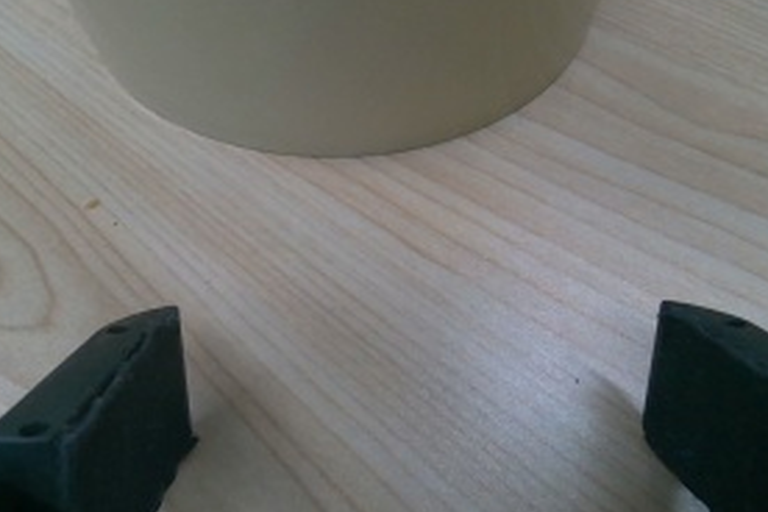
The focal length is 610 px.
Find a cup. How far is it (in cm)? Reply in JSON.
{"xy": [299, 57], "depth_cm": 11.0}
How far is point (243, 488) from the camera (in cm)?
9.7
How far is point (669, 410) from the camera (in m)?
0.08
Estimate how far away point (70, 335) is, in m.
0.11
